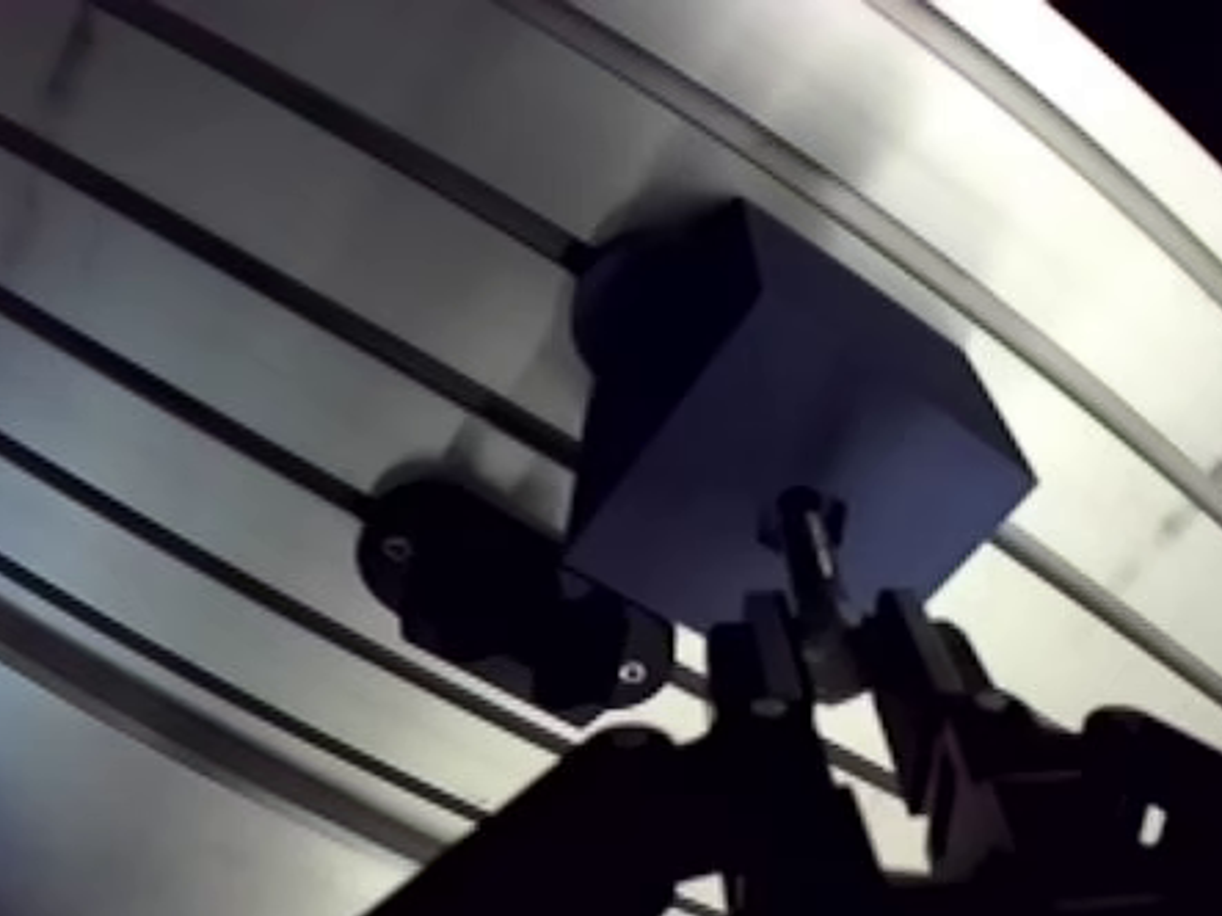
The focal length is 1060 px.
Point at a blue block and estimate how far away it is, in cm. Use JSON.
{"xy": [776, 384], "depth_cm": 20.6}
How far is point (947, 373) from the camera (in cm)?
23.7
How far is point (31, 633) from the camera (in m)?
0.340
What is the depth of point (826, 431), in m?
0.212
